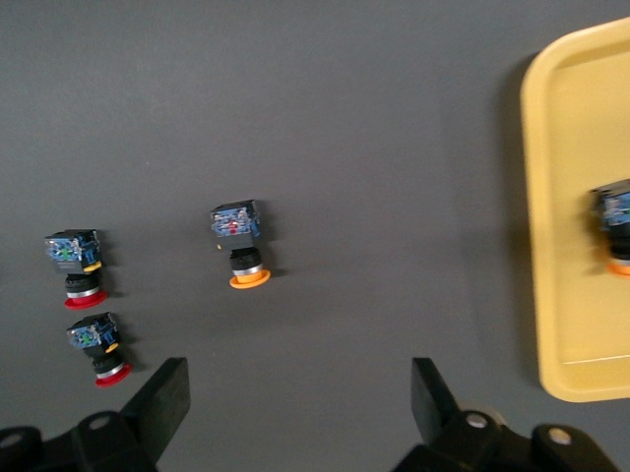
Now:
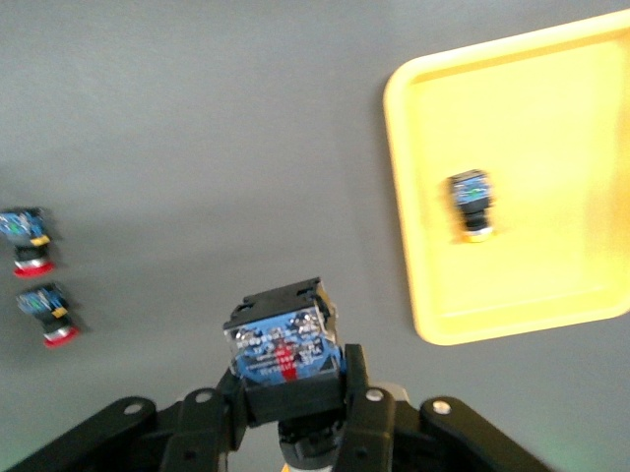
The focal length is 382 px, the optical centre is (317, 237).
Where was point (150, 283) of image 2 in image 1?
[212, 317]
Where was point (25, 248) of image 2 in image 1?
[76, 276]
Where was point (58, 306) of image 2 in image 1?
[111, 341]
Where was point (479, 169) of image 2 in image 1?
out of view
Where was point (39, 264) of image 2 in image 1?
[92, 293]
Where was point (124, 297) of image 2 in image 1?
[183, 332]
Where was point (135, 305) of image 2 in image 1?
[195, 341]
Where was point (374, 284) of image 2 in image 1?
[483, 323]
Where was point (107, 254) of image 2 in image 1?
[166, 283]
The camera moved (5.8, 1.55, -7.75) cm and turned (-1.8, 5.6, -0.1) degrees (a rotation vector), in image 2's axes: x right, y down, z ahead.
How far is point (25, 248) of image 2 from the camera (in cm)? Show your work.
Same point in image 1: (76, 276)
Lens distortion: small
Corrected for the turn = (76, 276) rotated by (1.8, -5.6, 0.1) degrees = (21, 266)
Parallax in y = 266 - 248 = 18 px
Pixels from centre = 266 - 237 = 29 px
Depth = (focal length * move down - pixels from centre * move ahead) / parallax = (382 * 1.55 - 29 * (-7.75)) / 18 = (592.1 - (-224.75)) / 18 = 816.85 / 18 = 45.4 cm
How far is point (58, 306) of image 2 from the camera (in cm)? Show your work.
Same point in image 1: (111, 341)
Lens distortion: small
Corrected for the turn = (111, 341) rotated by (1.8, -5.6, 0.1) degrees = (62, 334)
Parallax in y = 334 - 306 = 28 px
Pixels from centre = 334 - 237 = 97 px
Depth = (focal length * move down - pixels from centre * move ahead) / parallax = (382 * 1.55 - 97 * (-7.75)) / 28 = (592.1 - (-751.75)) / 28 = 1343.85 / 28 = 48.0 cm
